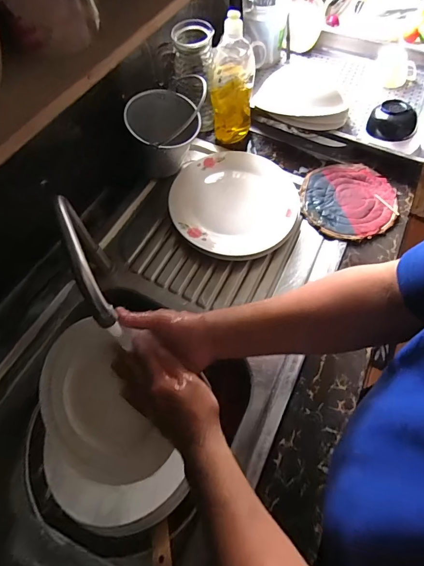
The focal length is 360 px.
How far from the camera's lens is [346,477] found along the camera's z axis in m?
0.376

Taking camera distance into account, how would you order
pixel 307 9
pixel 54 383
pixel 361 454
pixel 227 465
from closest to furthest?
pixel 361 454
pixel 227 465
pixel 54 383
pixel 307 9

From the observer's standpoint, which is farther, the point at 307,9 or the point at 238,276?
the point at 307,9

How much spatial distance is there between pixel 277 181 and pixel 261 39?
17.15 inches

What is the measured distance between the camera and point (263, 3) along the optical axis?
0.769m

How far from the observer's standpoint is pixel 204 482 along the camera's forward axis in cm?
41.2

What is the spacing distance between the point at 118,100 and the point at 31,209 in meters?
0.257

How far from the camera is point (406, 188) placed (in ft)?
2.366

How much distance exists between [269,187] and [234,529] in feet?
1.750

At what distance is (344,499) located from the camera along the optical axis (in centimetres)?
35.8

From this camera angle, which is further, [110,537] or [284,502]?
[110,537]

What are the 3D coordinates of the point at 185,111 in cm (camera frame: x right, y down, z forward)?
(-5.3, -34.7, 66.8)

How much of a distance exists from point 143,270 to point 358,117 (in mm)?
613

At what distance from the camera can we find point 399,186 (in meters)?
0.723

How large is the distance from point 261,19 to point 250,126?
265 millimetres

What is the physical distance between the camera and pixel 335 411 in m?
0.564

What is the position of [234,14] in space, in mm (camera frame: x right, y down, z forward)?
(37, -443, 518)

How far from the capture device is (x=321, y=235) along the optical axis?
2.225 feet

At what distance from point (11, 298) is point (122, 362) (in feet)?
0.917

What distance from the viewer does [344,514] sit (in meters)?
0.341

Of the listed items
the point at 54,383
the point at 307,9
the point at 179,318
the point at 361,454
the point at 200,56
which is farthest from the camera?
the point at 307,9

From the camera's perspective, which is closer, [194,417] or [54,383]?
[194,417]

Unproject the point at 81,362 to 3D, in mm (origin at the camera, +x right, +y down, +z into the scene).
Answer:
(-179, 102, 532)
